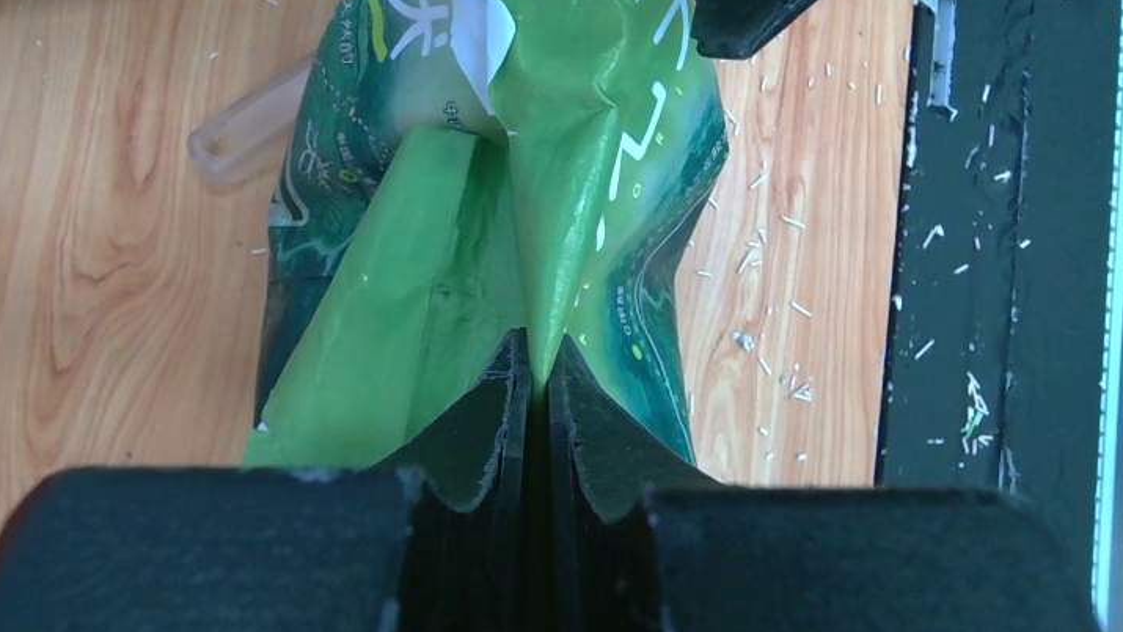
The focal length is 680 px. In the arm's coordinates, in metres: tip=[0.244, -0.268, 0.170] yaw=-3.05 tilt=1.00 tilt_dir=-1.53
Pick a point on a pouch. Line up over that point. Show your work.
Pouch: pixel (574, 151)
Going straight down, the gripper lands at: (504, 343)
Error right in the image ≈ 0.002 m
Error up in the image ≈ 0.036 m
Image right, in the arm's axes = (cos(yaw), sin(yaw)) = (cos(-3.05), sin(-3.05)) = (-0.996, -0.091)
Image up, in the arm's axes = (-sin(yaw), cos(yaw)) = (0.091, -0.996)
Move = error right × image right + error up × image up = 0.002 × (-0.996, -0.091) + 0.036 × (0.091, -0.996) = (0.001, -0.036) m
New position = tip + move = (0.244, -0.268) + (0.001, -0.036) = (0.245, -0.304) m
Length of the move = √(0.001² + (-0.036)²) = 0.036 m
Already lined up (within 0.02 m)? 0.036 ≥ 0.02, so no
